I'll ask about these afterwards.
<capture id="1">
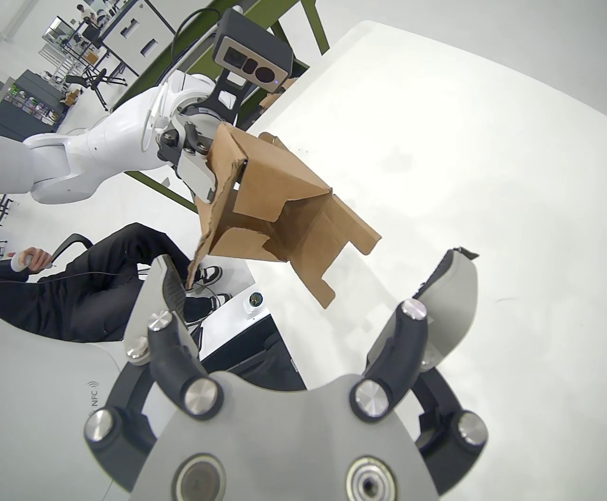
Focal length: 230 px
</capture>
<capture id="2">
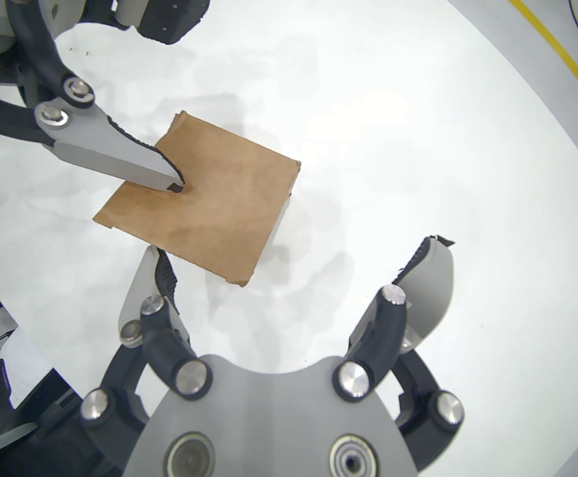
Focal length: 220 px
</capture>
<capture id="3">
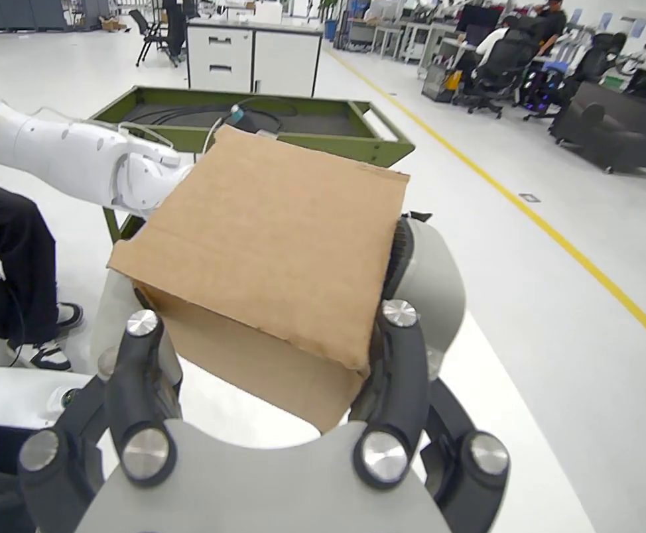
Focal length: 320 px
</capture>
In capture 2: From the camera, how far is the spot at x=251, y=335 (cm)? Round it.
21 cm
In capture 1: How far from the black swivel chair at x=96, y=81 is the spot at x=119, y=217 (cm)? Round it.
230 cm
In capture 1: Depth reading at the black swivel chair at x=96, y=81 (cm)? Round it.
287 cm
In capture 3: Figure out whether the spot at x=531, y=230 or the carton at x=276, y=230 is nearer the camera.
The carton at x=276, y=230
